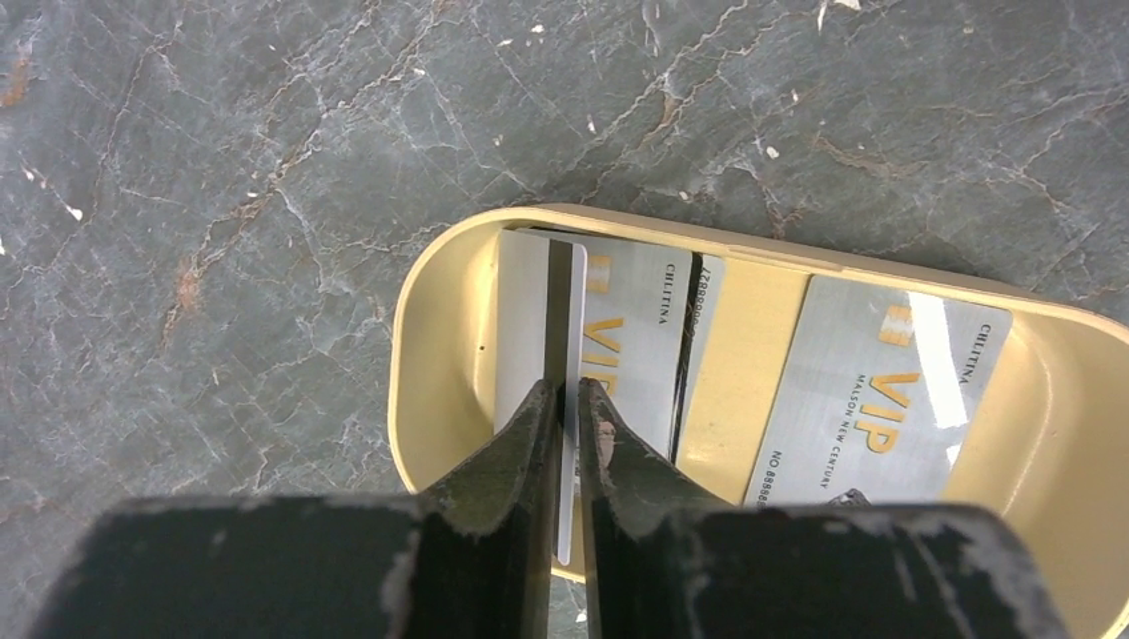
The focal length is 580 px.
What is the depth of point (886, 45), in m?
0.151
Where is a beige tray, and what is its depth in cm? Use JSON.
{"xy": [1040, 471], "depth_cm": 16.1}
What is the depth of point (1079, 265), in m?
0.153
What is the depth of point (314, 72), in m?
0.190
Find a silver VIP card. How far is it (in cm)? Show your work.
Position in the image: (895, 349)
Edges: (782, 379), (965, 434)
Apparent size = √((965 − 782)² + (434 − 379)²) = 191 px
Physical size ≈ 5.4 cm
Depth = focal length × physical size ÷ apparent size = 580 × 5.4 ÷ 191 = 16.4 cm
